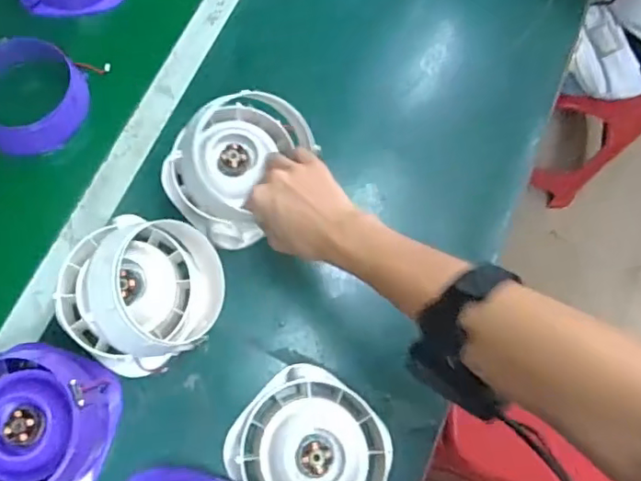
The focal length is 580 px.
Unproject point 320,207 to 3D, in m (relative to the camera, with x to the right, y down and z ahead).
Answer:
(-0.003, -0.028, 0.482)

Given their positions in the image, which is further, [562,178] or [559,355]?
[562,178]

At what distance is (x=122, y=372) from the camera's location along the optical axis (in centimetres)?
55.1

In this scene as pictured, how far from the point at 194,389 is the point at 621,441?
37.9 centimetres

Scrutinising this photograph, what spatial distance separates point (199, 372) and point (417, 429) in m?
0.22

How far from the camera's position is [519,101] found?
2.155 ft

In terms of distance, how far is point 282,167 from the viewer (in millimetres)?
522

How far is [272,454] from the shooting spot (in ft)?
1.68

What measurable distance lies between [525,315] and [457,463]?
2.075 ft

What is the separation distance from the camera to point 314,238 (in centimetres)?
48.3

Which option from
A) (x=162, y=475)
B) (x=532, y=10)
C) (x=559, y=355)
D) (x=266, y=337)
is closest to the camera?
(x=559, y=355)

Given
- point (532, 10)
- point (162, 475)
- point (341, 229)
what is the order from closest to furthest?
point (341, 229) → point (162, 475) → point (532, 10)

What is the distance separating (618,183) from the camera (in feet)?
4.68

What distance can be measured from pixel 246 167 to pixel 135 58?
1.397 feet

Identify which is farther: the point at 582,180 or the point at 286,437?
the point at 582,180

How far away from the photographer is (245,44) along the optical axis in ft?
2.20

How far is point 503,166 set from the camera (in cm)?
63.6

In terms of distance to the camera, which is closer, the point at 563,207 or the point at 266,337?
the point at 266,337

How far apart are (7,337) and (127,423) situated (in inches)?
5.76

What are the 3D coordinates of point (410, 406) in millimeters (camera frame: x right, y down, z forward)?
(83, 160, 589)

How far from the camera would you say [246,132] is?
1.882 ft

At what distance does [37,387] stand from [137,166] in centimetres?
25.2

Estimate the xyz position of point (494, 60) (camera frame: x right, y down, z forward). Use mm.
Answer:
(191, -204, 667)
